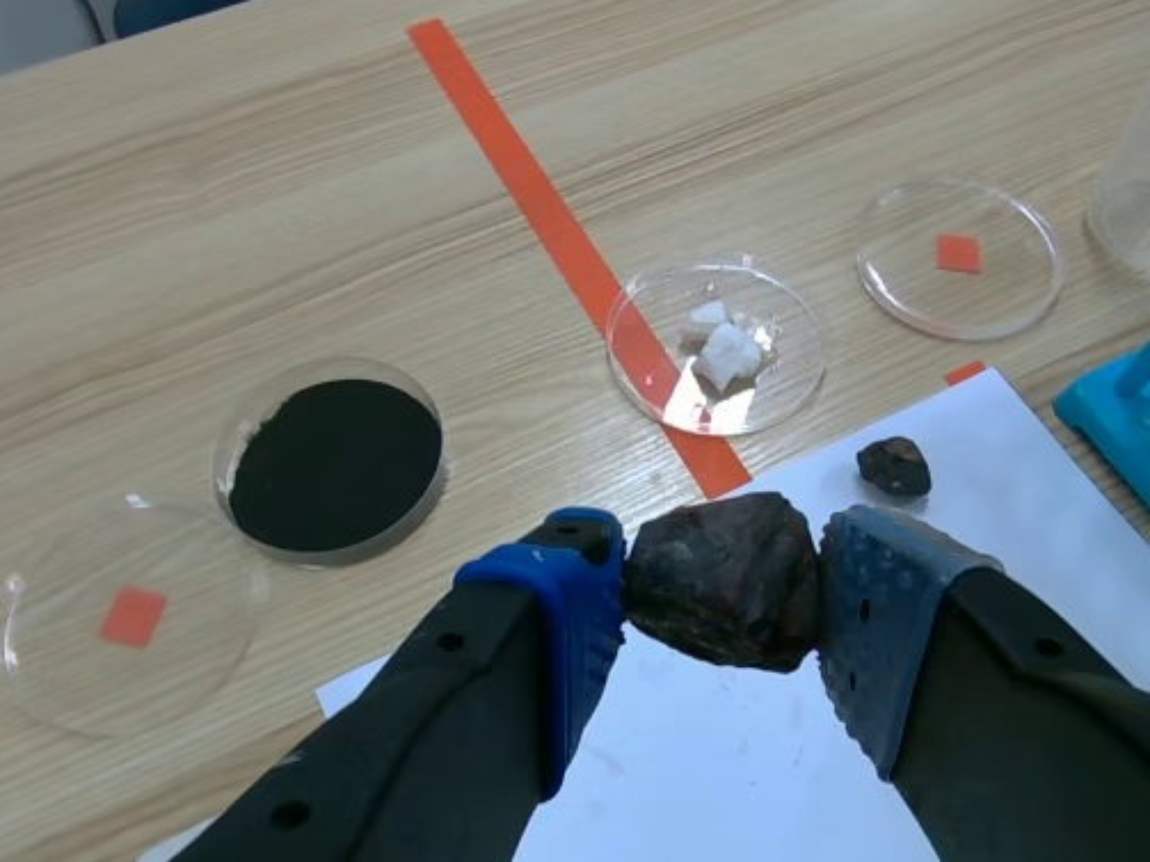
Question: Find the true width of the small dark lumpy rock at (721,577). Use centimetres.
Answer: roughly 3.0 centimetres

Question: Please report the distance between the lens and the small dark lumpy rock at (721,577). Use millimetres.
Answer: It's 135 millimetres away.

